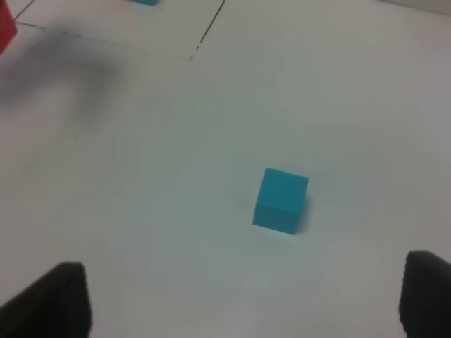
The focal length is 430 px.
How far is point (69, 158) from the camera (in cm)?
44.0
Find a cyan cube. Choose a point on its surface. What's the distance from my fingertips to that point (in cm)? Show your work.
Where the fingertips would meet: at (235, 276), depth ≈ 12.0 cm
Cyan cube: at (281, 201), depth ≈ 37.6 cm
Forward = object depth − fingertip depth = 37.6 − 12.0 = 25.6 cm
Right of the fingertips ≈ 4.5 cm
Down from the fingertips ≈ -0.2 cm
Straight-line distance = √(forward² + right² + down²) = √(25.6² + 4.5² + (-0.2)²) = 26.0 cm
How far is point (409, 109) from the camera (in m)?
0.509
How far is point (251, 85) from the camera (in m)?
0.522
